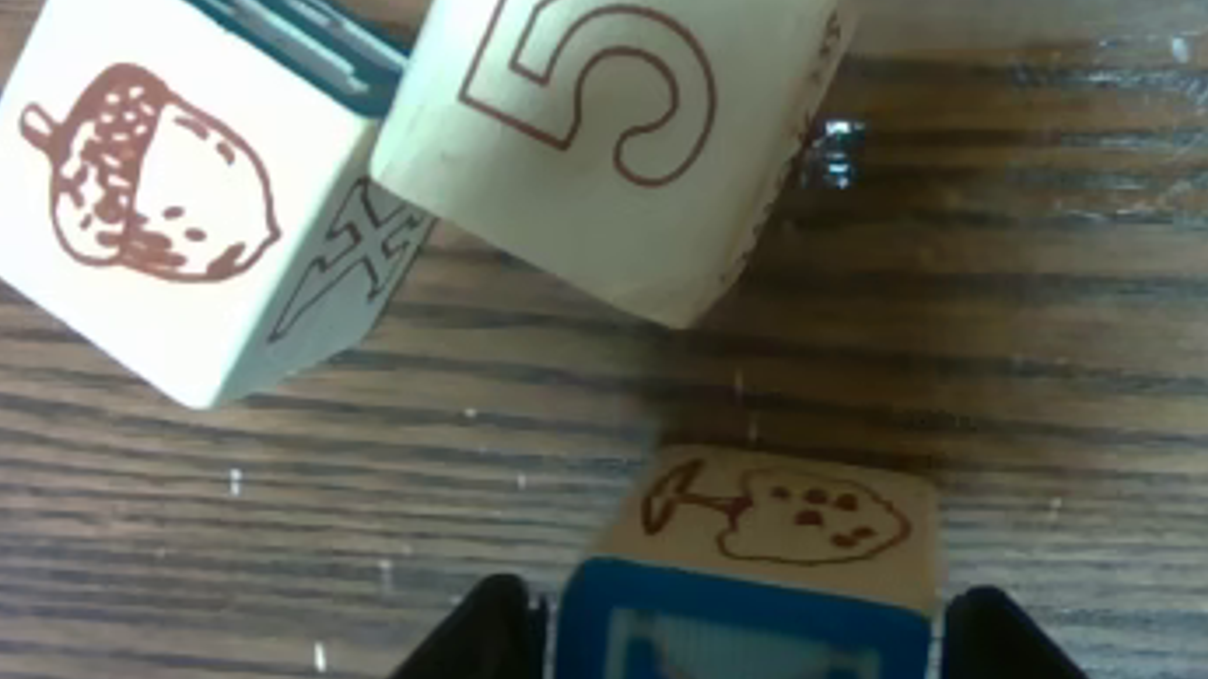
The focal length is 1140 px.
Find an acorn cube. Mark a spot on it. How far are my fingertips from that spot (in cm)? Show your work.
Where the fingertips would meet: at (768, 642), depth ~ 9.5 cm
Acorn cube: at (152, 197), depth ~ 9.5 cm
Forward = object depth - fingertip depth = 9.5 - 9.5 = 0.0 cm
Right of the fingertips ~ -5.2 cm
Down from the fingertips ~ -3.7 cm
Distance = sqrt(forward**2 + right**2 + down**2) = sqrt(0.0**2 + (-5.2)**2 + (-3.7)**2) = 6.4 cm
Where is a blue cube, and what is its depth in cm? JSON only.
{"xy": [733, 652], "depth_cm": 8.5}
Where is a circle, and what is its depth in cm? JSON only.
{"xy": [775, 519], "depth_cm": 10.1}
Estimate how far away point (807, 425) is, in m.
0.121
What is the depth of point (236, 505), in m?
0.132
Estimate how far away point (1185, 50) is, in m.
0.111
